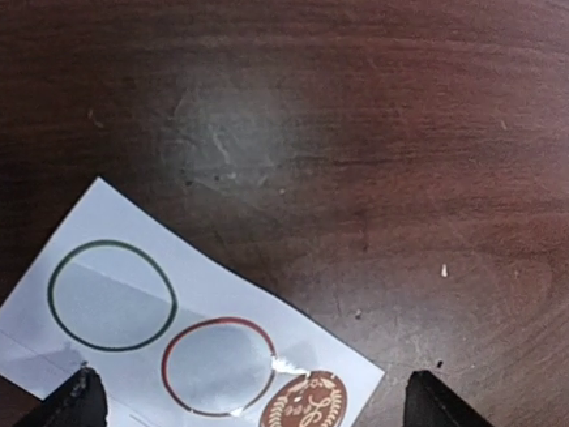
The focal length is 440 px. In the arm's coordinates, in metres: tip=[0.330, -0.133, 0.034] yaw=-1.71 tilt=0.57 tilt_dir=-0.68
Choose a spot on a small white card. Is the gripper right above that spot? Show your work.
Small white card: at (222, 379)
Going straight down, the gripper lands at: (226, 360)
Error right in the picture: about -0.001 m
Error up in the picture: about -0.006 m
Picture right, in the arm's axes = (cos(yaw), sin(yaw)) = (cos(-1.71), sin(-1.71)) = (-0.139, -0.990)
Picture up, in the arm's axes = (-sin(yaw), cos(yaw)) = (0.990, -0.139)
Move = error right * picture right + error up * picture up = -0.001 * (-0.139, -0.990) + (-0.006) * (0.990, -0.139) = (-0.006, 0.002) m
Goal = tip + move = (0.330, -0.133) + (-0.006, 0.002) = (0.324, -0.131) m
Distance to move = sqrt((-0.006)^2 + 0.002^2) = 0.006 m
Lined up (within 0.02 m)? 0.006 < 0.02, so yes
